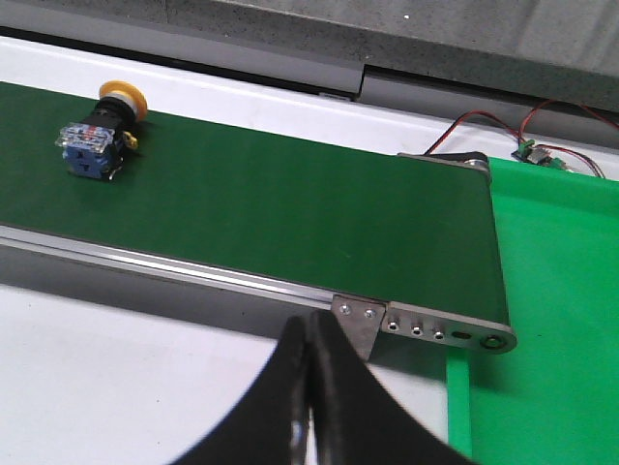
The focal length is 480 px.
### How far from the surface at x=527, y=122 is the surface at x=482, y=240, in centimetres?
~27.5 cm

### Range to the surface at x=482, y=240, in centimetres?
~34.2 cm

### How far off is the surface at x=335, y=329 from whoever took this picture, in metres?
~0.102 m

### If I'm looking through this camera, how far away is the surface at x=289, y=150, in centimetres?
~39.0 cm

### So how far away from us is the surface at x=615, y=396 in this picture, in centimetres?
~34.0 cm

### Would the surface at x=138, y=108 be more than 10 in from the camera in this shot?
yes

